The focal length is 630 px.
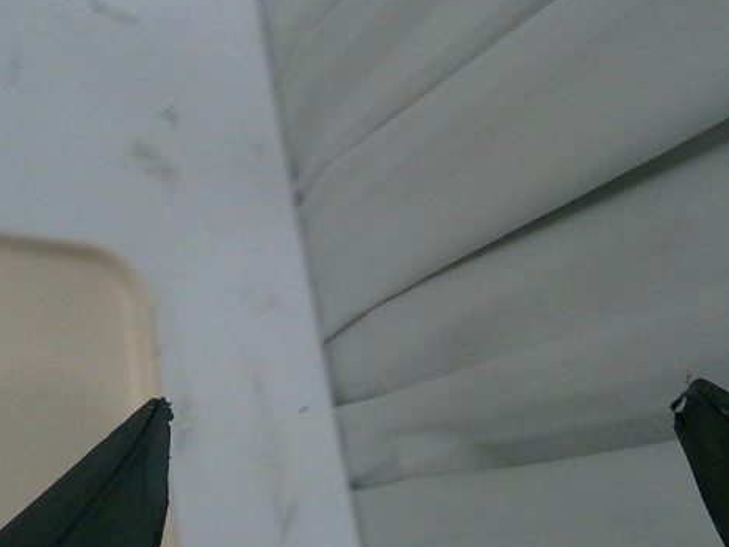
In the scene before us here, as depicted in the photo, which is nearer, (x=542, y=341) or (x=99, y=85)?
(x=542, y=341)

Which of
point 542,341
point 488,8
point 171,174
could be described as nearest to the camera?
point 542,341

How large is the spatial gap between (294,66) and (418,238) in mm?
213

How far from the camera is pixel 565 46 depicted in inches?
12.59

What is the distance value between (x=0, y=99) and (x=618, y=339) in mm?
340

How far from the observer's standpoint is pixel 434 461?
37.8 centimetres

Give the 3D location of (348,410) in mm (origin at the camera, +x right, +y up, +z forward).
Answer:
(-12, -94, 430)

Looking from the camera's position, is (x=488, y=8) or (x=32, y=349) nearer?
(x=32, y=349)

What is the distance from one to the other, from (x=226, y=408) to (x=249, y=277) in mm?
92

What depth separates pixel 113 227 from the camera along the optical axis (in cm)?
35.1

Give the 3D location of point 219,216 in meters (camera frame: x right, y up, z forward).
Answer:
(-0.097, 0.038, 0.414)

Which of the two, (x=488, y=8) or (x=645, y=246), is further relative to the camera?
(x=488, y=8)

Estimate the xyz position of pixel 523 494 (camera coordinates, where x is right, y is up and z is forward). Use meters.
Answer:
(0.081, -0.113, 0.322)

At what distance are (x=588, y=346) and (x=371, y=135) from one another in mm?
224

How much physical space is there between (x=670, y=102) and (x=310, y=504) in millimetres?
294

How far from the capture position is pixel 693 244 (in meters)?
0.283

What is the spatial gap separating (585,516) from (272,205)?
286 millimetres

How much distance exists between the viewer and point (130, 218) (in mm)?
362

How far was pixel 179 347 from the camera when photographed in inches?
13.72

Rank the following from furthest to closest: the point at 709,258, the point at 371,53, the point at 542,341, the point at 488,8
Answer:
1. the point at 371,53
2. the point at 488,8
3. the point at 542,341
4. the point at 709,258

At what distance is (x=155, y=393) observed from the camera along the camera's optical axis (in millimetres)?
328

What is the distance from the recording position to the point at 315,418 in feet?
1.338

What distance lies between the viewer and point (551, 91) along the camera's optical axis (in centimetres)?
32.6
